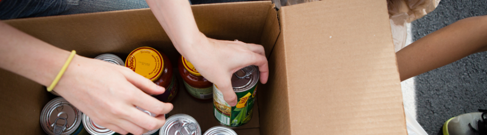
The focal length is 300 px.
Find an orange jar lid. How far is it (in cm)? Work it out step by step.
Position in the image: (145, 62)
Edges: (128, 54), (161, 70)
Size in the image = sqrt((161 - 128)^2 + (70 - 54)^2) = 37 px
Actual size ≈ 6.9 cm
Distance = focal length * actual size / size in the image = 300 * 6.9 / 37 = 55.9 cm
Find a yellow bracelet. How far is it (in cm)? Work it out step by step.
Position in the image: (62, 71)
Edges: (48, 91), (75, 51)
Size in the image = sqrt((75 - 48)^2 + (91 - 51)^2) = 48 px
Actual size ≈ 5.9 cm
Distance = focal length * actual size / size in the image = 300 * 5.9 / 48 = 36.9 cm
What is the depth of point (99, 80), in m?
0.379
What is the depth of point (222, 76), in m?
0.451
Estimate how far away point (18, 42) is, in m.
0.362
